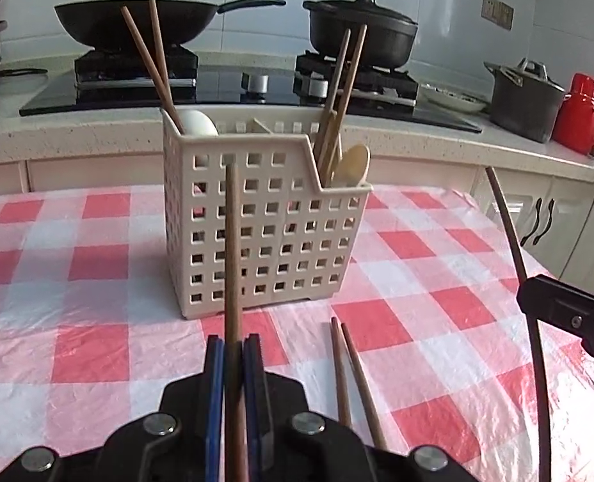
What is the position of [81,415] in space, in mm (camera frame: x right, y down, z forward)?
(-131, 111, 203)

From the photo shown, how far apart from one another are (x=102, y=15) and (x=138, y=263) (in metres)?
0.444

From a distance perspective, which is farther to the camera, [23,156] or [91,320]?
[23,156]

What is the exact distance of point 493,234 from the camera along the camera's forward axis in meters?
0.541

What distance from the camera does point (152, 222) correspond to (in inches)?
16.33

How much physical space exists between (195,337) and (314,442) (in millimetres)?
229

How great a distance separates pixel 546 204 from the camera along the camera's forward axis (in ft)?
2.766

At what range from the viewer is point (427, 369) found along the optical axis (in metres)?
0.295

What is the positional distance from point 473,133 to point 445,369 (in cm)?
56.3

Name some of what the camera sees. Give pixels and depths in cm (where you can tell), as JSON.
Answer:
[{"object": "red-and-white checked tablecloth", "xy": [12, 330], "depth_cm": 24.4}, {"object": "white perforated utensil basket", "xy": [262, 240], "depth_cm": 28.3}, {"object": "red flask", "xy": [578, 116]}, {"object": "wok", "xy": [140, 20]}]

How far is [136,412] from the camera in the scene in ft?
0.713

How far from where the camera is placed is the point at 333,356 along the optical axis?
29.1cm

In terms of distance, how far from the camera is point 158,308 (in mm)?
303

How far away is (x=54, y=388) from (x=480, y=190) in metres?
0.759

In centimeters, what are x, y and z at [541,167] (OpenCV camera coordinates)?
(53.6, -15.9, 72.6)

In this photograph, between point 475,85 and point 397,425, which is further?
point 475,85

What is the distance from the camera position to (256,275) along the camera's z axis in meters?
0.300

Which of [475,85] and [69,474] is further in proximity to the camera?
[475,85]
